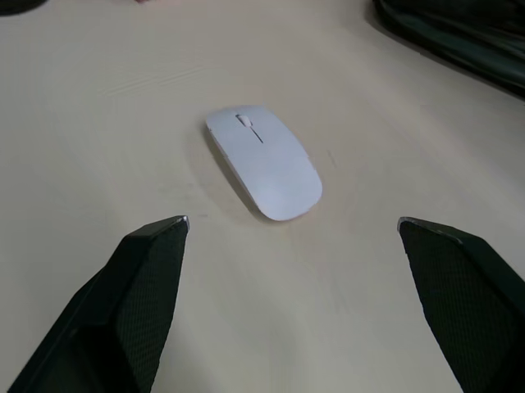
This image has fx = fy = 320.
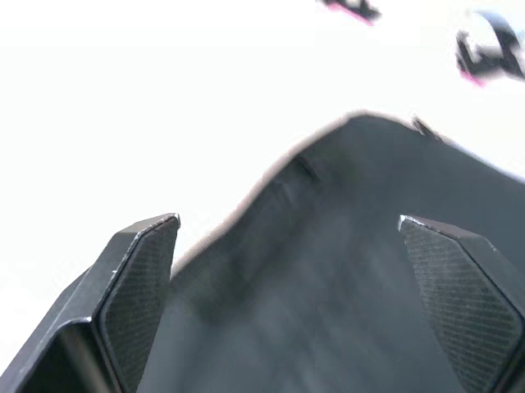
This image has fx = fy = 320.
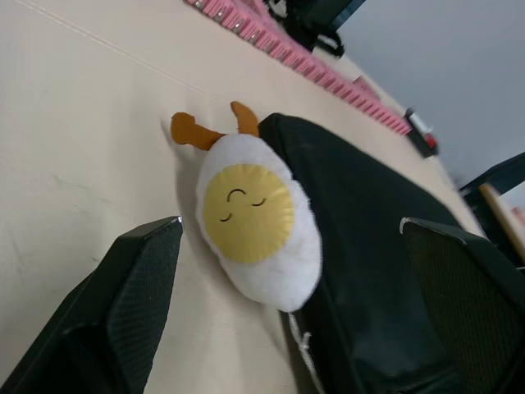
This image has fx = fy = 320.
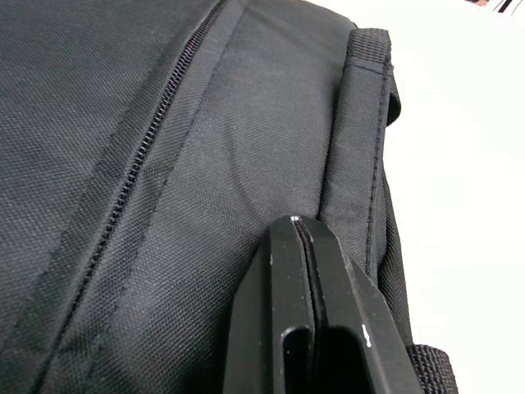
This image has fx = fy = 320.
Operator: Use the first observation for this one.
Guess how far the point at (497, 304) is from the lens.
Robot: 6.1cm
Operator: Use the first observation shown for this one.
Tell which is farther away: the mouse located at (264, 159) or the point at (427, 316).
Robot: the mouse located at (264, 159)
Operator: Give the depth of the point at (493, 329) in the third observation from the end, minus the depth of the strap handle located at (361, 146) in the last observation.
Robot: -5.6cm
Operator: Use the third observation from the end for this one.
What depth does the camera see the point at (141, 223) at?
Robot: 8.6cm
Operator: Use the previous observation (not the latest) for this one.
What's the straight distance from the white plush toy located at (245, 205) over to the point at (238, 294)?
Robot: 4.2cm
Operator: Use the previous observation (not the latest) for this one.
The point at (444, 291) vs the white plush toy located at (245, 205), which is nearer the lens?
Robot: the point at (444, 291)
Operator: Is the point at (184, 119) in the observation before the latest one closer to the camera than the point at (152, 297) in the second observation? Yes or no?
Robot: no
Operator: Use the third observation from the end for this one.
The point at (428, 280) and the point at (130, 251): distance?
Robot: 7.8cm
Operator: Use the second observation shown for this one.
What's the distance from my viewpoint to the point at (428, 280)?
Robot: 8.9cm
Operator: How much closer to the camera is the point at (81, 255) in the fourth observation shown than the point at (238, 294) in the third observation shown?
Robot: 8.5cm
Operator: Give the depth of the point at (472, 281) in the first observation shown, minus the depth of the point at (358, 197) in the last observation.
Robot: -4.0cm
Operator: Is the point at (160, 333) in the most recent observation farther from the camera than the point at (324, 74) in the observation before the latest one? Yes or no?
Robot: no
